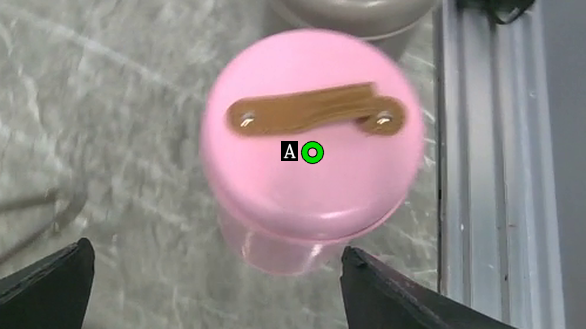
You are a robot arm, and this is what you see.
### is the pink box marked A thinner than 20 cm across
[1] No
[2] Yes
2

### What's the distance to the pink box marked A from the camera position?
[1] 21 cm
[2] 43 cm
1

